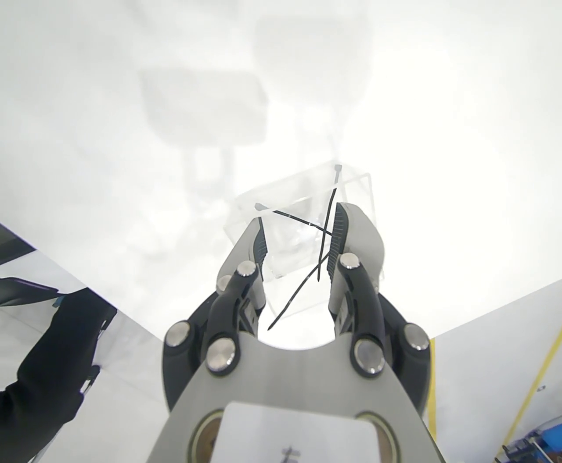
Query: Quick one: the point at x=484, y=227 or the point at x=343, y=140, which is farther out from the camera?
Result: The point at x=484, y=227.
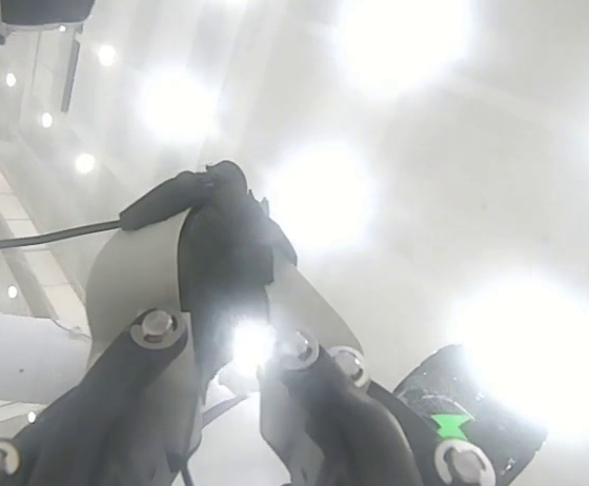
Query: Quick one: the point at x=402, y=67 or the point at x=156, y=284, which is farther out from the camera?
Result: The point at x=402, y=67.
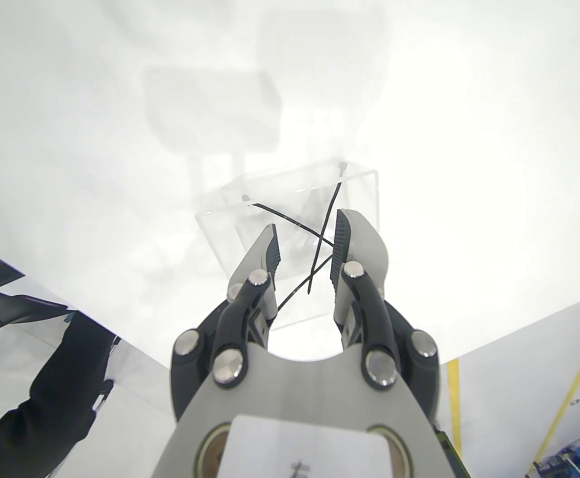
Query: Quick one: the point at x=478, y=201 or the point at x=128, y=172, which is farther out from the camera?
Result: The point at x=478, y=201.
